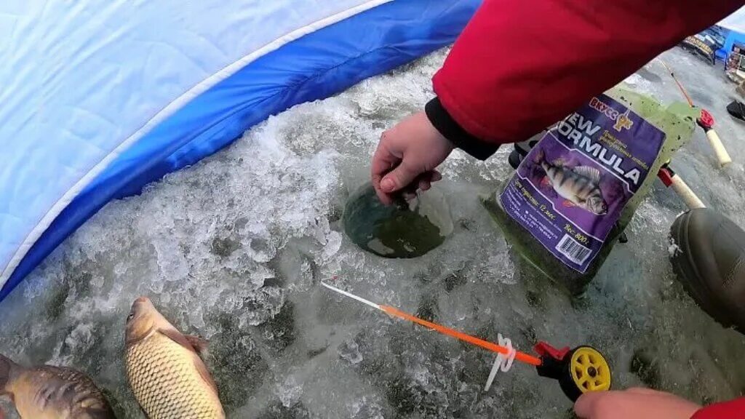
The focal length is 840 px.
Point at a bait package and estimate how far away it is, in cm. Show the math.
Location: (588, 182)
Opposite edges: (522, 256), (659, 103)
Apparent span = √((659 - 522)² + (256 - 103)²) = 205 px
True span ≈ 26.2 cm
Distance = focal length × true span / apparent span = 840 × 26.2 / 205 = 107.4 cm
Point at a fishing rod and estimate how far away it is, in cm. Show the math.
Location: (546, 362)
Opposite edges: (322, 284), (609, 382)
Apparent span = √((609 - 322)² + (382 - 284)²) = 303 px
True span ≈ 34.9 cm
Distance = focal length × true span / apparent span = 840 × 34.9 / 303 = 96.8 cm
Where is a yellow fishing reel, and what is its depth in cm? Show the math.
Location: (575, 369)
Opposite edges: (535, 351), (610, 381)
Apparent span = √((610 - 535)² + (381 - 351)²) = 81 px
True span ≈ 9.2 cm
Distance = focal length × true span / apparent span = 840 × 9.2 / 81 = 95.4 cm
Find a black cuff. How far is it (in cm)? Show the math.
Location: (457, 132)
Opposite edges: (425, 106), (490, 156)
Apparent span = √((490 - 425)² + (156 - 106)²) = 82 px
True span ≈ 8.9 cm
Distance = focal length × true span / apparent span = 840 × 8.9 / 82 = 91.2 cm
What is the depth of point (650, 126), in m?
1.02
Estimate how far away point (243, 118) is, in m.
1.27
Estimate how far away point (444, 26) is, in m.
1.46
